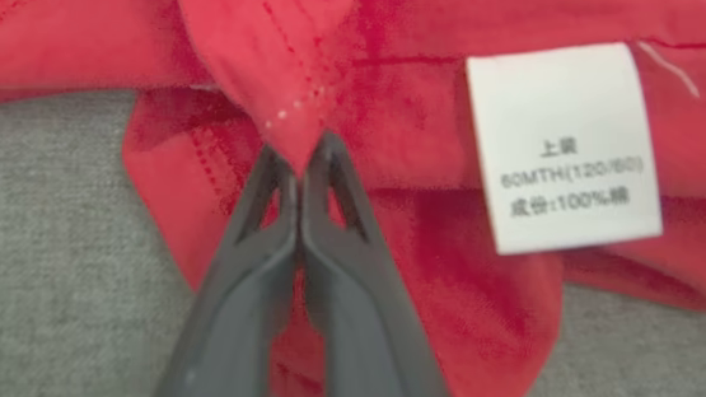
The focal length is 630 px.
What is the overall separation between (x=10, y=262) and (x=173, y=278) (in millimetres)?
27

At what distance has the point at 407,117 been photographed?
10.6 cm

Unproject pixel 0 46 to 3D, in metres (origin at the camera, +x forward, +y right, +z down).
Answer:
(0.094, -0.058, -0.024)

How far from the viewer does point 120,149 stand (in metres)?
0.113

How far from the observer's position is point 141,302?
10.5cm

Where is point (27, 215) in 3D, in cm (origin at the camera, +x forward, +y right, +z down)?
(10.4, -5.6, 0.3)

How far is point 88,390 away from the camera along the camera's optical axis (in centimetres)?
9.8

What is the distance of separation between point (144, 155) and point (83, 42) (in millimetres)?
22

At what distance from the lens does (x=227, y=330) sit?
6.7cm

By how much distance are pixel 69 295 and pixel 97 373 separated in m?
0.013

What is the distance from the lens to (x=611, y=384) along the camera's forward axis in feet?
0.413

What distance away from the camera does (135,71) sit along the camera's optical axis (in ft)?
0.335

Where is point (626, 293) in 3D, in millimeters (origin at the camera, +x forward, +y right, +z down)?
(134, 54, 18)

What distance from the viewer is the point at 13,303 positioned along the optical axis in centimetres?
9.9

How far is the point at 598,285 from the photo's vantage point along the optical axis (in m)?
0.131

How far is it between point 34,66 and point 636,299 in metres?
0.122
